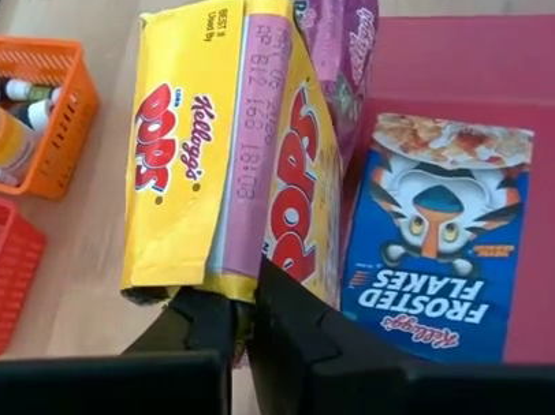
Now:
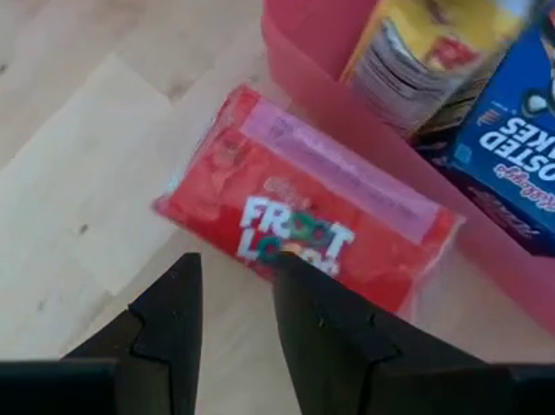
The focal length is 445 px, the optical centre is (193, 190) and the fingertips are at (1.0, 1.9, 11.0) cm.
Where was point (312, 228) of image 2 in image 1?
out of view
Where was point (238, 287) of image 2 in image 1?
out of view
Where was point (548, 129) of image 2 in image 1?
[415, 270]
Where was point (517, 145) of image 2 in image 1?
[394, 294]
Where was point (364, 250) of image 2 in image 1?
out of view
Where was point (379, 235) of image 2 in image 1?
out of view
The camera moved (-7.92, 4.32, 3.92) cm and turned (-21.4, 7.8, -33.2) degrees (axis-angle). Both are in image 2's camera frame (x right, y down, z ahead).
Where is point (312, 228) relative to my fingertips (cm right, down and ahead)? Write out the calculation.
Match in image 1: out of view, so can't triangulate
Depth by eye ≈ 11.1 cm
Right of the camera = (x - centre x) · depth / focal length = (312 - 193) · 11.1 / 445 = 3.0 cm
Down from the camera = (y - centre y) · depth / focal length = (228 - 190) · 11.1 / 445 = 0.9 cm
Offset = (right, down, depth) - fingertips = (3.0, 0.9, 11.1) - (1.0, 1.9, 11.0) = (2.0, -1.0, 0.1) cm
Between the fingers? yes
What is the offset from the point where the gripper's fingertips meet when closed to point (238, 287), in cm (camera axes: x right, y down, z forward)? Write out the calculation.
Match in image 1: out of view, so can't triangulate
Depth by eye ≈ 23.0 cm
Right of the camera = (x - centre x) · depth / focal length = (238 - 193) · 23.0 / 445 = 2.3 cm
Down from the camera = (y - centre y) · depth / focal length = (287 - 190) · 23.0 / 445 = 5.0 cm
Offset = (right, down, depth) - fingertips = (2.3, 5.0, 23.0) - (1.0, 1.9, 11.0) = (1.3, 3.1, 12.0) cm
Between the fingers? no
